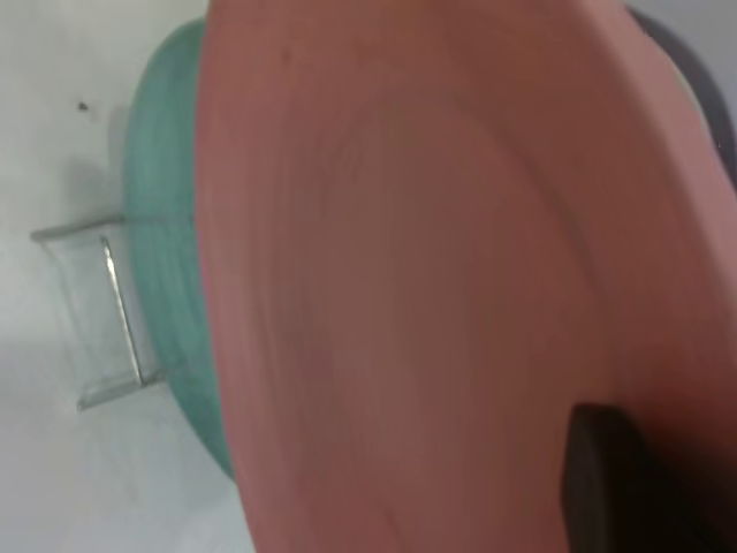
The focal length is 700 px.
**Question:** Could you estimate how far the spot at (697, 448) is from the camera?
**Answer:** Approximately 9.9 centimeters.

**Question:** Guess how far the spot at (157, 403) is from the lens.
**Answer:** I'd estimate 36.9 centimeters.

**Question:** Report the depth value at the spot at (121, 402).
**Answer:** The camera is 36.0 centimeters from the spot at (121, 402).

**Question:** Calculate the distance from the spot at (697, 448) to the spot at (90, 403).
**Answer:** Roughly 31.4 centimeters in a straight line.

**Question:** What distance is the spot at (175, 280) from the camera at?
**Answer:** Somewhere near 34.0 centimeters.

